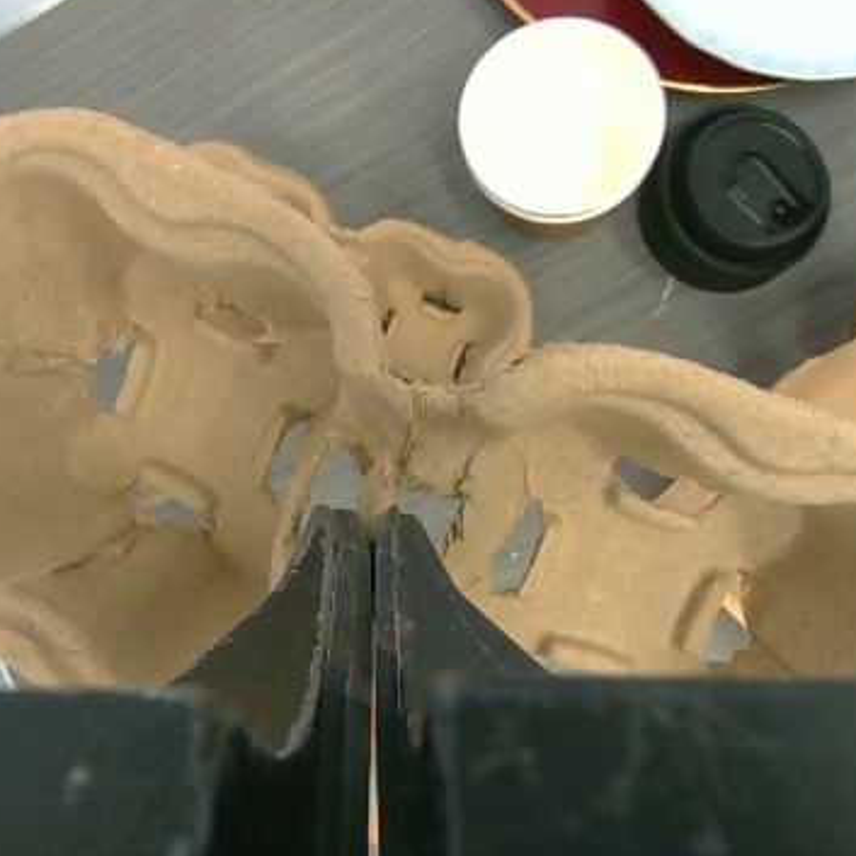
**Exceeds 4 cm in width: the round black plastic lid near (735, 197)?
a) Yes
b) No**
a) Yes

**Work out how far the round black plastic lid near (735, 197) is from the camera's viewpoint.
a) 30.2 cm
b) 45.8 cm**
b) 45.8 cm

